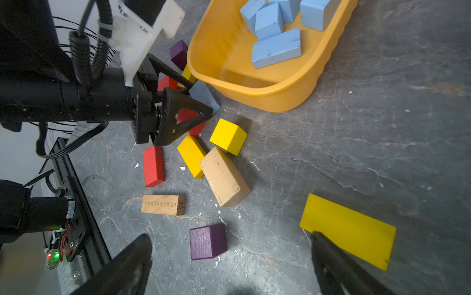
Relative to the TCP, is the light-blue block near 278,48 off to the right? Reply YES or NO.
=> YES
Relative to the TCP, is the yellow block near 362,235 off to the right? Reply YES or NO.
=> YES
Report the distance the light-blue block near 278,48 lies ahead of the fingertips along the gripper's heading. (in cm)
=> Around 17.2cm
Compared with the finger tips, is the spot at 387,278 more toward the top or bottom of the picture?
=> Bottom
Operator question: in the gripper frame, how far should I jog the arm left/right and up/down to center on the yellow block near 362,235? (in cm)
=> 10.1cm to the right / 2.6cm down
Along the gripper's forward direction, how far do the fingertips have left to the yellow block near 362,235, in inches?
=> Around 0.9in
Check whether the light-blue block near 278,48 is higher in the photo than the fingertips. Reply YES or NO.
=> YES
